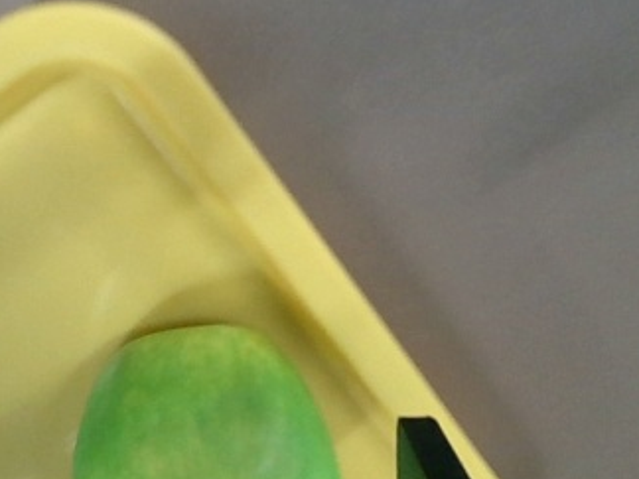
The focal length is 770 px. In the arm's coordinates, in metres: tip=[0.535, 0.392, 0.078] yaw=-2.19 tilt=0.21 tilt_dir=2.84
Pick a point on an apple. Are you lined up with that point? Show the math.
Apple: at (210, 470)
Going straight down, the gripper lands at: (168, 265)
Error right in the picture ≈ 0.009 m
Error up in the picture ≈ -0.026 m
Picture right, in the arm's axes = (cos(yaw), sin(yaw)) = (cos(-2.19), sin(-2.19)) = (-0.580, -0.814)
Picture up, in the arm's axes = (-sin(yaw), cos(yaw)) = (0.814, -0.580)
Move = error right × picture right + error up × picture up = 0.009 × (-0.580, -0.814) + (-0.026) × (0.814, -0.580) = (-0.026, 0.008) m
Target = tip + move = (0.535, 0.392) + (-0.026, 0.008) = (0.509, 0.400) m
Length of the move = √((-0.026)² + 0.008²) = 0.027 m
Lined up (within 0.02 m)? 0.027 ≥ 0.02, so no
